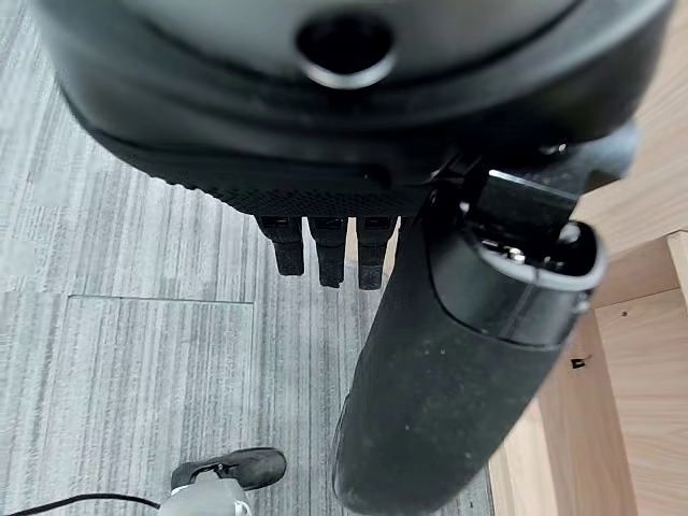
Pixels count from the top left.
Let me know the depth of pixel <199, 335>.
Answer: around 61.1cm
Let me know the depth of pixel <391, 481>.
Answer: around 7.3cm
Let me know the depth of pixel <14, 417>.
Answer: around 49.8cm
Let me know the depth of pixel <61, 317>.
Answer: around 55.8cm
Let me know the depth of pixel <237, 276>.
Answer: around 66.3cm
Let me know the depth of pixel <524, 449>.
Answer: around 66.2cm
Tell me the distance from the viewpoint to pixel <295, 478>.
Answer: around 58.9cm
Between pixel <14, 417> and pixel <295, 478>, how far is it?
Answer: around 45.2cm
